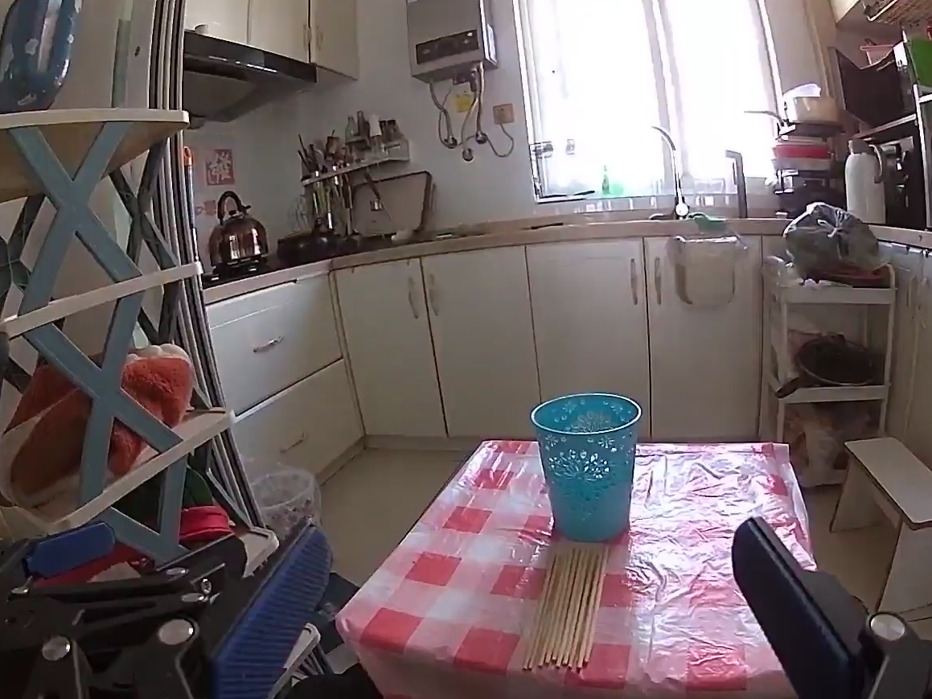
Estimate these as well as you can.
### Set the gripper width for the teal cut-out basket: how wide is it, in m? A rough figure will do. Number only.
0.11

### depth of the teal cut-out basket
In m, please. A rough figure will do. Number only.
0.53

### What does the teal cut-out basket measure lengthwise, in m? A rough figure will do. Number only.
0.19

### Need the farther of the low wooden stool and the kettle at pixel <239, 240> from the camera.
kettle

